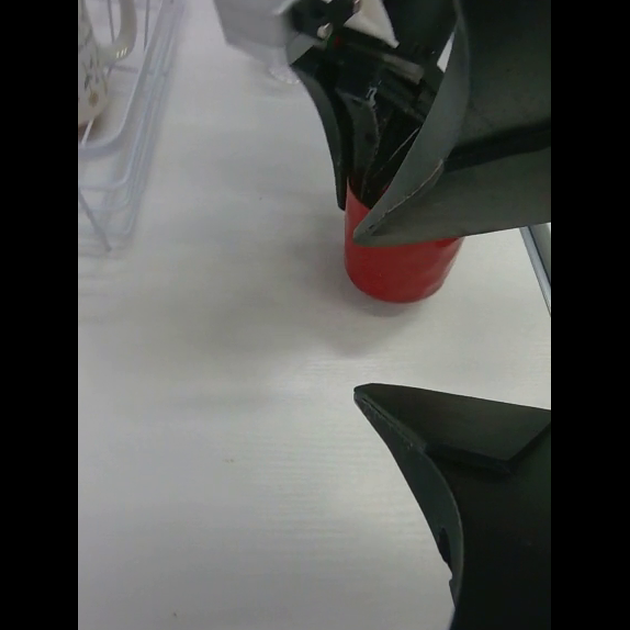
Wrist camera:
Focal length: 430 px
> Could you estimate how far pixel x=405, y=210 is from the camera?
Approximately 98 millimetres.
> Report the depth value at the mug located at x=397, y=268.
Estimated at 307 millimetres.
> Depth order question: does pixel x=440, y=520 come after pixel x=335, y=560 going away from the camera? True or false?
false
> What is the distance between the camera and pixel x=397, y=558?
Around 266 millimetres.
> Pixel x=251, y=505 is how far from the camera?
Its depth is about 265 millimetres.
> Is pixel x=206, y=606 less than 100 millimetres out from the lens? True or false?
false
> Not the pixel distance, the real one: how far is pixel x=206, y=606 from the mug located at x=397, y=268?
They're about 242 millimetres apart.
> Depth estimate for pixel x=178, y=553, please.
Roughly 247 millimetres from the viewpoint.
